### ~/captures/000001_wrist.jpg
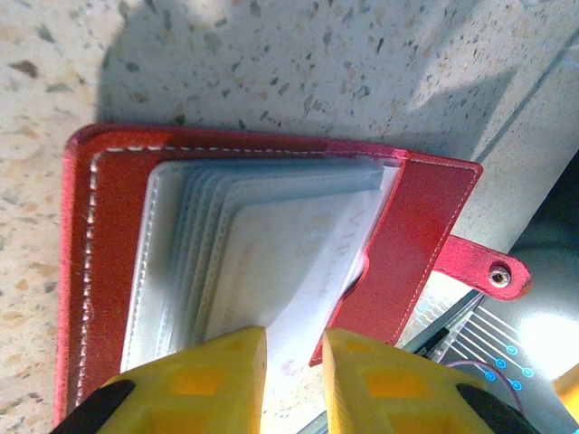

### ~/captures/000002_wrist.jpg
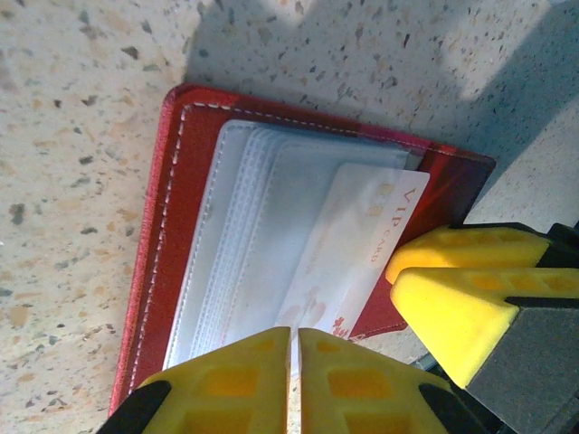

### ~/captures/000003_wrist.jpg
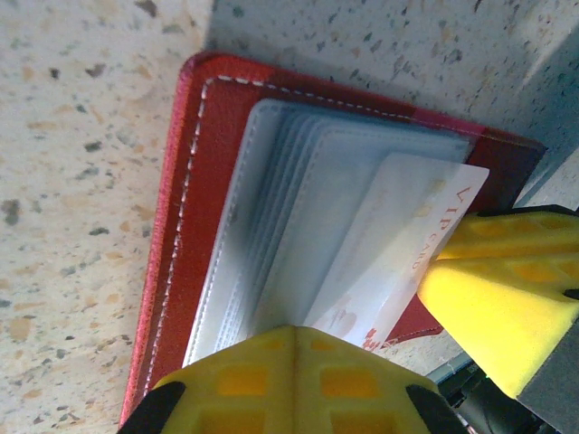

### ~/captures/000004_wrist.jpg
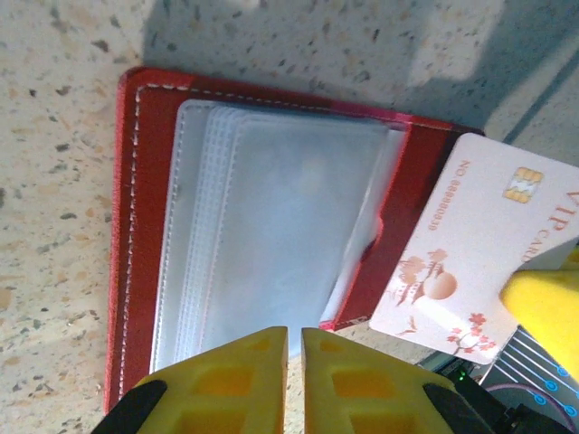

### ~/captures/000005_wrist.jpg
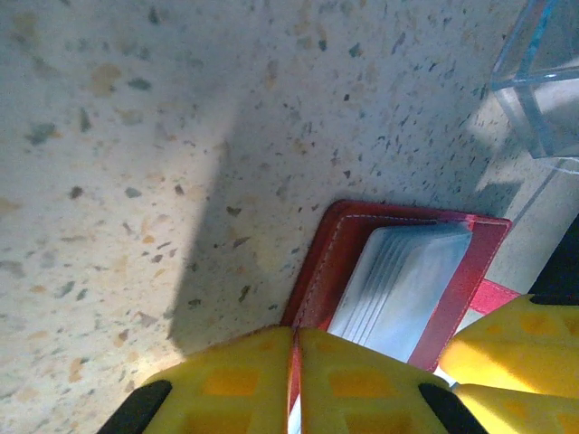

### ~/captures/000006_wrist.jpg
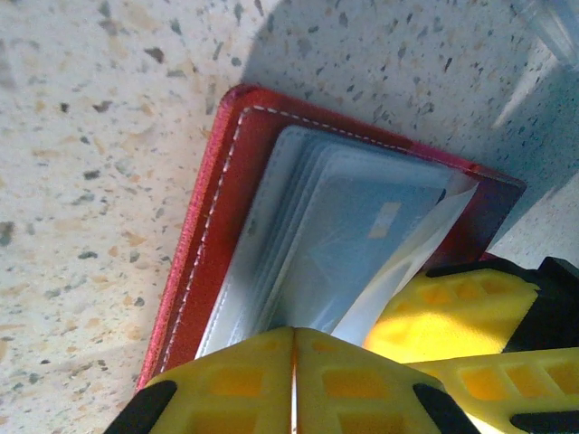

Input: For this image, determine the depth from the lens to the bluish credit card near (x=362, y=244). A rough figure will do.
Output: Around 10 cm
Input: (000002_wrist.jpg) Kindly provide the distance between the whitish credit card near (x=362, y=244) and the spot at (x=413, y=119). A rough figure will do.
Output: Around 5 cm
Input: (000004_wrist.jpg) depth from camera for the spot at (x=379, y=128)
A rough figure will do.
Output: Around 12 cm
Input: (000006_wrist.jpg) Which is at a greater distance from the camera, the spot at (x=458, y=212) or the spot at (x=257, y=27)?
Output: The spot at (x=458, y=212)
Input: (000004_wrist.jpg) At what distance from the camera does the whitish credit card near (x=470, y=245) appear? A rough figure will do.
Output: Around 13 cm
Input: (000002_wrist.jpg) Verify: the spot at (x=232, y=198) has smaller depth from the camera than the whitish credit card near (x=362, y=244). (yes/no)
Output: Yes
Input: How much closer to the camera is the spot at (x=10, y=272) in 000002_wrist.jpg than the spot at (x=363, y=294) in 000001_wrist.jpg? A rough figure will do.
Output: 9 cm
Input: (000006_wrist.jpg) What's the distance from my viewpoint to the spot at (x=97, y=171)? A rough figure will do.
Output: Around 6 cm
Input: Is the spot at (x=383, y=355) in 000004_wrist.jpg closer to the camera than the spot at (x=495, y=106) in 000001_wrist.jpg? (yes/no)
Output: Yes
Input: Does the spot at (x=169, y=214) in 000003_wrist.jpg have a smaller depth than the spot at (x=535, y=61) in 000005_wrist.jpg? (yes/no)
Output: Yes
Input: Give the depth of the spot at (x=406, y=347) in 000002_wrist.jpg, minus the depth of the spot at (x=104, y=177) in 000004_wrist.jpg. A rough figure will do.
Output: 20 cm
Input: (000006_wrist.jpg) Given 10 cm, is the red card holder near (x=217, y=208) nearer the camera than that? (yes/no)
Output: Yes
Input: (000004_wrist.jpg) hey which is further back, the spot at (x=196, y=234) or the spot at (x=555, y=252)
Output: The spot at (x=555, y=252)
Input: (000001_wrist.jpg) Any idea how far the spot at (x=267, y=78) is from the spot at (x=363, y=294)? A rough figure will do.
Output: Around 11 cm
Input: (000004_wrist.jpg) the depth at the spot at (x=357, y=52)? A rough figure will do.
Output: Around 10 cm
